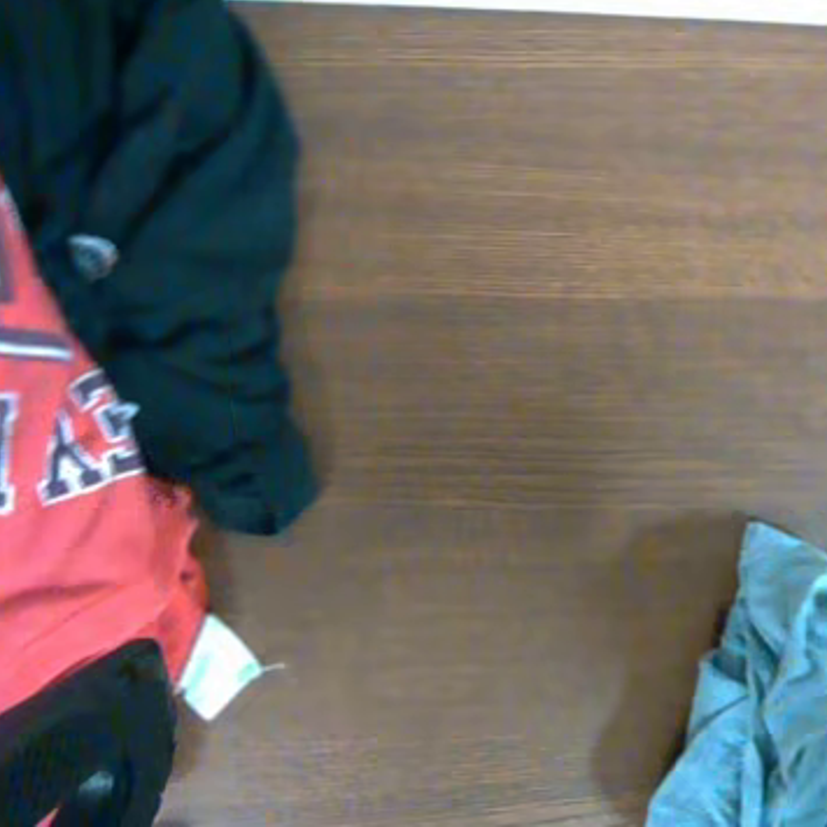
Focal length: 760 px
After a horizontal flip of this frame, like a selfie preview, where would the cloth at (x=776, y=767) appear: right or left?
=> left
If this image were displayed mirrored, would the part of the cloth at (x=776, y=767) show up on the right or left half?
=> left
